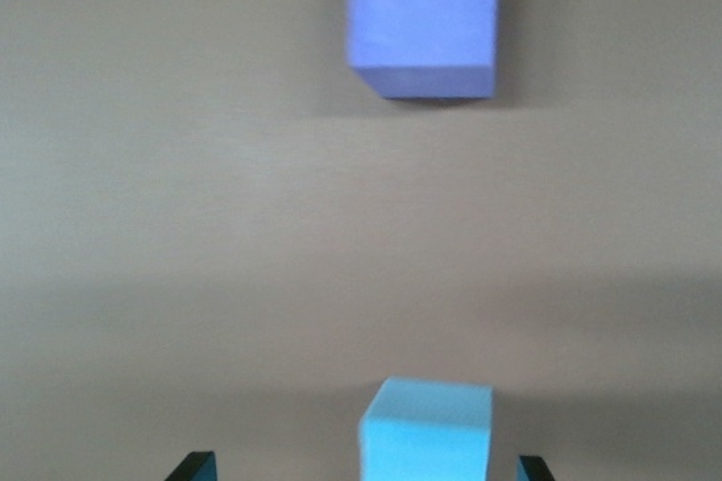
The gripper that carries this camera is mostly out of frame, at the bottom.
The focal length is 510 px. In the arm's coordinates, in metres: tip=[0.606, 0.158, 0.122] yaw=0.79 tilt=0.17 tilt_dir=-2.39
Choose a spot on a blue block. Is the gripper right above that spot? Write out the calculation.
Blue block: at (420, 16)
Going straight down, the gripper lands at: (422, 363)
Gap right in the image: about 0.009 m
Gap up in the image: about 0.163 m
Image right, in the arm's axes = (cos(yaw), sin(yaw)) = (cos(0.79), sin(0.79)) = (0.704, 0.710)
Image up, in the arm's axes = (-sin(yaw), cos(yaw)) = (-0.710, 0.704)
Move = gap right * image right + gap up * image up = 0.009 * (0.704, 0.710) + 0.163 * (-0.710, 0.704) = (-0.109, 0.121) m
Target = tip + move = (0.606, 0.158) + (-0.109, 0.121) = (0.497, 0.279) m
Length of the move = sqrt((-0.109)^2 + 0.121^2) = 0.163 m
Lined up (within 0.02 m)? 0.163 >= 0.02, so no
